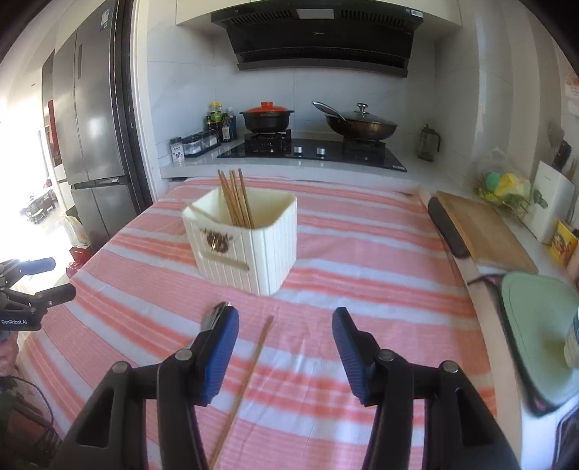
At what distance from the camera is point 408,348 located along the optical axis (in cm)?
25.7

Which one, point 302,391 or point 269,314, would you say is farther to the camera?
point 269,314

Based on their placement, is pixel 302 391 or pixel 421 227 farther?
pixel 421 227

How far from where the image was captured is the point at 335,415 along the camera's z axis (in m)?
0.19

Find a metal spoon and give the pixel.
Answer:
(213,315)

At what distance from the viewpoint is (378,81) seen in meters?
0.94

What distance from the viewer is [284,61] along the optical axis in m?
0.92

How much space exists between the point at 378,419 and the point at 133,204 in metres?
1.19

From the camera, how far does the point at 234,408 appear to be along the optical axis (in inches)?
7.84

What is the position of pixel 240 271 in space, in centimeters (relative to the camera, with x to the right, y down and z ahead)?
(-7.4, 5.5, 33.3)

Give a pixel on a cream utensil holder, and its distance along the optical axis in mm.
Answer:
(247, 239), 290 mm

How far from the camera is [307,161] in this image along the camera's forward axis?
2.588ft

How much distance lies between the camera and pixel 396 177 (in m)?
0.69

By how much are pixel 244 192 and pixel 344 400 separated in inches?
14.11

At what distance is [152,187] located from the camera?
32.97 inches

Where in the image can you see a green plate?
(540,327)

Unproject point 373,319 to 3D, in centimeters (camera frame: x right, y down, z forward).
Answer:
(12.6, 12.4, 30.5)

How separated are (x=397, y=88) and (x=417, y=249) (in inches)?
39.39

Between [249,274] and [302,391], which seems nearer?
[302,391]

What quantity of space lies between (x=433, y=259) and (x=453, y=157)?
25.79 inches

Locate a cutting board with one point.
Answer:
(480, 232)
